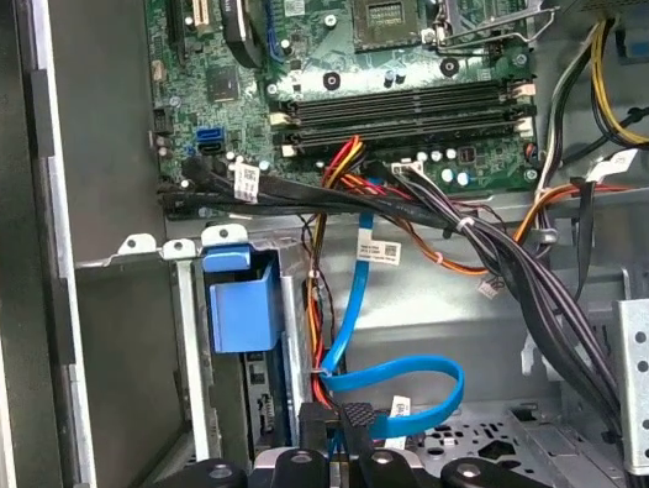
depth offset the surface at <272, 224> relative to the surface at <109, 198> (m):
0.08
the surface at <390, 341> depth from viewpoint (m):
0.34
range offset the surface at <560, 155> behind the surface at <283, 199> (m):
0.06
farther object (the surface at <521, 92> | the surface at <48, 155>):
surface at <521, 92>
